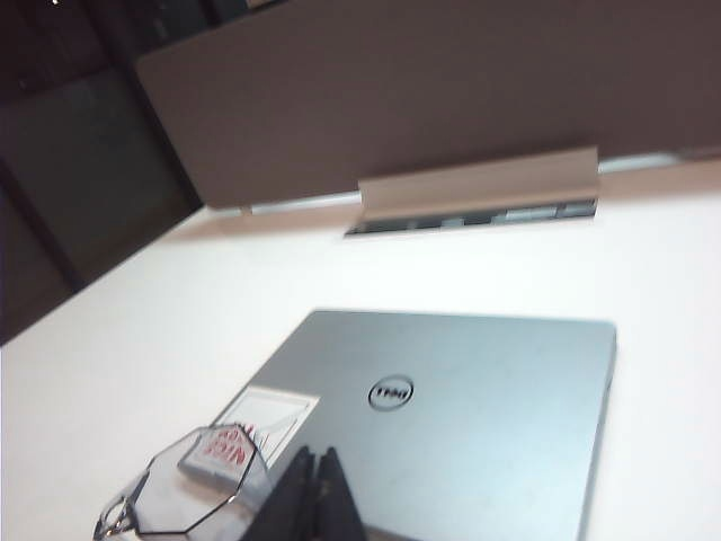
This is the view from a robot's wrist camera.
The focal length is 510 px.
<question>In three-dimensional space, how far apart are the spot at pixel x=236, y=336 and the Dell logo @ x=391, y=392, in centimeters?</question>
<answer>Around 29 centimetres</answer>
<question>Quick one: depth of the Dell logo @ x=391, y=392, in centimeters?</question>
<answer>Around 44 centimetres</answer>
<question>Identify the one closer to the camera: the spot at pixel x=114, y=224 or the spot at pixel x=236, y=336.</question>
<answer>The spot at pixel x=236, y=336</answer>
<question>What's the range from the camera to the spot at pixel x=28, y=43, in centimeters?</question>
<answer>Around 244 centimetres</answer>
<question>Which of the spot at pixel x=62, y=126 and the spot at pixel x=550, y=225 is at the front, depth-wise?</question>
<answer>The spot at pixel x=550, y=225</answer>
<question>What distance separates the spot at pixel x=403, y=457 from the camera, in centimeters?</question>
<answer>Around 37 centimetres</answer>
<question>Find the depth of the spot at pixel x=160, y=428. (in centimeters)</question>
<answer>Around 53 centimetres</answer>
